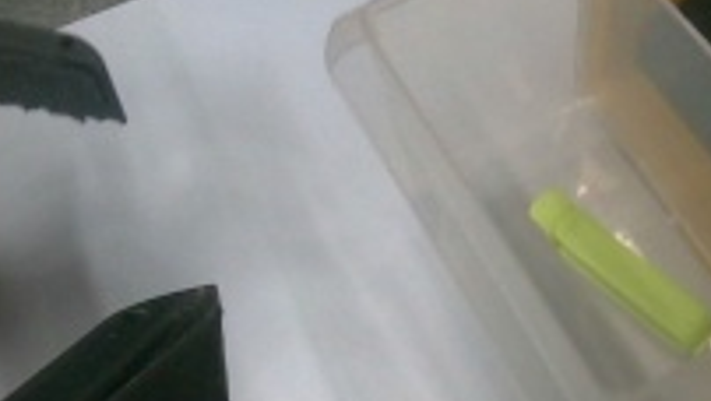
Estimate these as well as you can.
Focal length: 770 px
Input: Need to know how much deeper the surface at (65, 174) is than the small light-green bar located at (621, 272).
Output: about 10.5 cm
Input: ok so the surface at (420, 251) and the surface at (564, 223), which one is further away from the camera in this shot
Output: the surface at (420, 251)
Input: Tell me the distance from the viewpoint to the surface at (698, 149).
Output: about 20.7 cm
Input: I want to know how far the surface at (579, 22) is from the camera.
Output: about 22.8 cm
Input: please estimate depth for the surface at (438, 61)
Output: about 22.0 cm
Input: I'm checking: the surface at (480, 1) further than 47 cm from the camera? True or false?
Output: false
